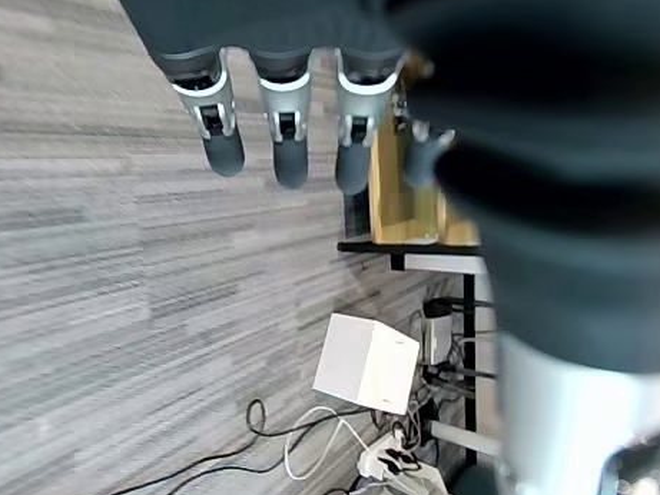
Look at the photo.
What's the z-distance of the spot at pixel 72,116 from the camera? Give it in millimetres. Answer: 606 mm.
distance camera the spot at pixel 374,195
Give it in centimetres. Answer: 102.9 cm.
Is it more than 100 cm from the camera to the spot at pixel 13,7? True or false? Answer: False.
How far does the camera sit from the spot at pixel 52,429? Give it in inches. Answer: 24.2 in.
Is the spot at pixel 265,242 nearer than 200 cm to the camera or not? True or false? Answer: True.
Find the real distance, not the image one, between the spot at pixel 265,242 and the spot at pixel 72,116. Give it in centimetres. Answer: 38.9 cm.
